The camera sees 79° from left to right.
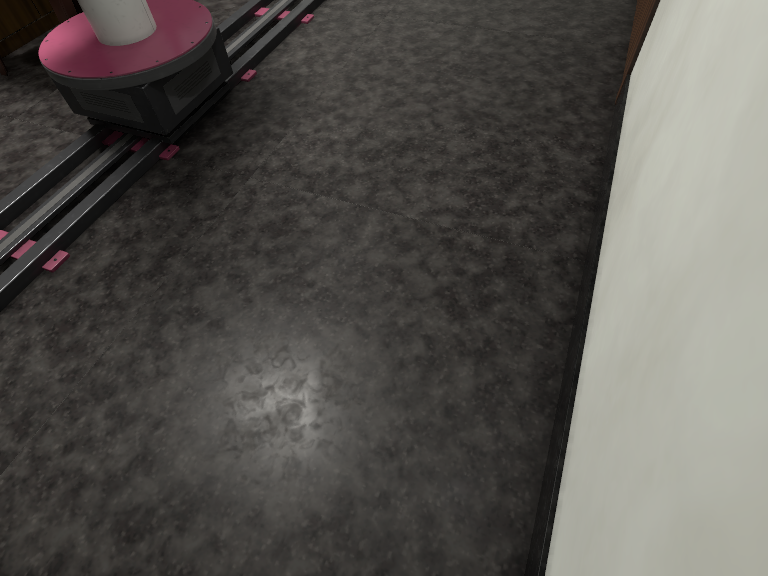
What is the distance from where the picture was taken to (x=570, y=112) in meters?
1.413

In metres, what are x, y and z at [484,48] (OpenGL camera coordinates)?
(0.362, 0.862, -1.666)

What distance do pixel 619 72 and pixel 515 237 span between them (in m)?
0.853

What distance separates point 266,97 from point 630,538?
1.550 metres

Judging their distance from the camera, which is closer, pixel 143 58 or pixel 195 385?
pixel 195 385

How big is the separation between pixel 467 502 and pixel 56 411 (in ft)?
2.638

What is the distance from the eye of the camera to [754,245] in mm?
324

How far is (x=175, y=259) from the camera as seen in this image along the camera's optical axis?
113.2 centimetres

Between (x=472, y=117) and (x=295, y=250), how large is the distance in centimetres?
71.4

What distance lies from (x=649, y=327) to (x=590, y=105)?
3.823 ft

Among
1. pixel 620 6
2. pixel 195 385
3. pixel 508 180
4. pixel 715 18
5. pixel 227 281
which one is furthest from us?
pixel 620 6

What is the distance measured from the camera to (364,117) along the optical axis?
1448 mm

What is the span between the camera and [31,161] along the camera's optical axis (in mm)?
1393

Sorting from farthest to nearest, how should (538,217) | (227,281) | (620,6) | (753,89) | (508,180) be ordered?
1. (620,6)
2. (508,180)
3. (538,217)
4. (227,281)
5. (753,89)

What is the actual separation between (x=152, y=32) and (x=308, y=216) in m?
0.696

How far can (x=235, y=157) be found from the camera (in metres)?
1.359

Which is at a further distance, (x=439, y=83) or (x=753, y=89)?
(x=439, y=83)

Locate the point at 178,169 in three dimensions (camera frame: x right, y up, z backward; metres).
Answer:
(-0.594, 0.343, -1.338)

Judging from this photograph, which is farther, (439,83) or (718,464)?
(439,83)

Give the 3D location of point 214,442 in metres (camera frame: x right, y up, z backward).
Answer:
(-0.314, -0.287, -0.859)

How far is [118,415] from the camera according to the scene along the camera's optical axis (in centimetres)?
89.9

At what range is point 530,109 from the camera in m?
1.432

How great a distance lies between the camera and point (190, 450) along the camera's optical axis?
2.795 feet
